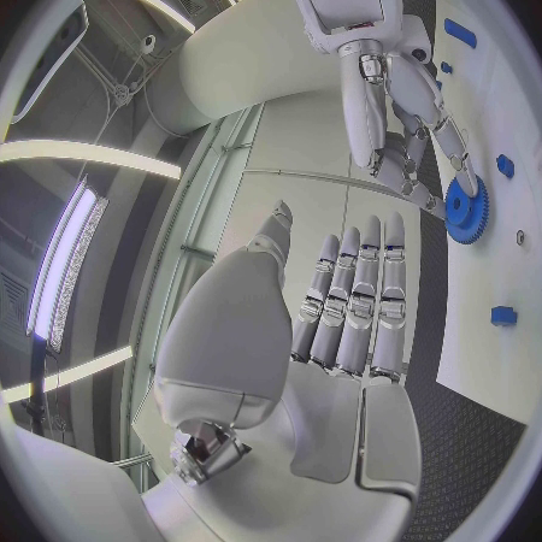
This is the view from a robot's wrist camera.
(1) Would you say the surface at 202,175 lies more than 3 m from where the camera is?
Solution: No.
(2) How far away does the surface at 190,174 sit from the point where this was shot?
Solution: 1.75 m.
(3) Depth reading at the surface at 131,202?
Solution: 1.48 m.
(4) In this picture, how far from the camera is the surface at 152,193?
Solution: 1.61 m.
